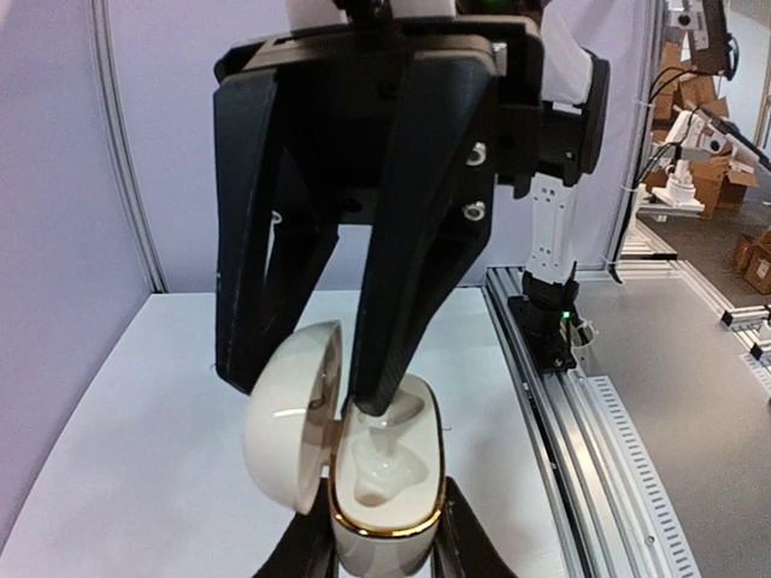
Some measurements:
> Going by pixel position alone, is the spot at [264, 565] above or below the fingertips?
below
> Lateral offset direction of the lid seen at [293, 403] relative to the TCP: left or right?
left
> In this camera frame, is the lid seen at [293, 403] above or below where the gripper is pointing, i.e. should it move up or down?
up
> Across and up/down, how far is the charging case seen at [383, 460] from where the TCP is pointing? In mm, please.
right: 0mm; up: 26mm
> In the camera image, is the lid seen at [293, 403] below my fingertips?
no
